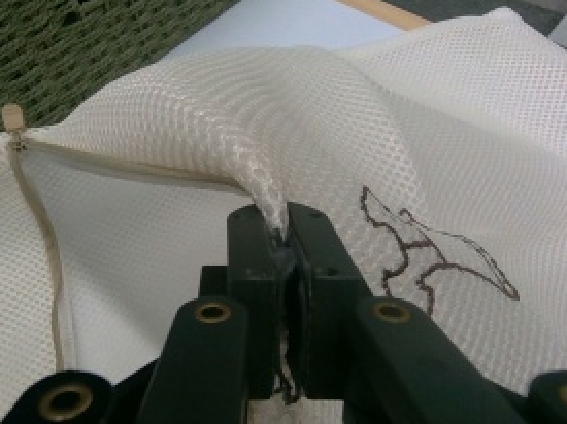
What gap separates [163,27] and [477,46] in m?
0.24

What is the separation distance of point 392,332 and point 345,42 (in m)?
0.34

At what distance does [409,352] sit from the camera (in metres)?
0.07

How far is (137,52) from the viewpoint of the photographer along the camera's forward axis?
13.16 inches

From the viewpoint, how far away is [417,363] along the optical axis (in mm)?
64

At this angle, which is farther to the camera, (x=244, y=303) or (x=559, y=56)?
(x=559, y=56)

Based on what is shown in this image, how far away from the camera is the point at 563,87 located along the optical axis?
0.32 meters

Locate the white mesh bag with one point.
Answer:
[524, 155]

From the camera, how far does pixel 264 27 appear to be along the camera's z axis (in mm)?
379

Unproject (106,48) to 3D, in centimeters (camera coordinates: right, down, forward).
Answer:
(-12.8, -11.8, 31.1)

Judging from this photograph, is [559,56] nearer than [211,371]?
No

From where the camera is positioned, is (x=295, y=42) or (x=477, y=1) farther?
(x=477, y=1)

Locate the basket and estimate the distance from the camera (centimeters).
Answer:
(9,54), 26.2 centimeters

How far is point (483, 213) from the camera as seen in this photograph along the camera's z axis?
0.28 meters

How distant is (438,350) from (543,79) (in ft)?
1.06

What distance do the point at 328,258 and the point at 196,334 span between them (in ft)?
0.10

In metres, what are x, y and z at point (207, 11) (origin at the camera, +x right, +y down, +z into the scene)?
(-0.064, -0.166, 0.367)

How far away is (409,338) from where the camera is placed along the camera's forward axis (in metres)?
0.07

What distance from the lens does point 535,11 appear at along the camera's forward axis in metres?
1.42
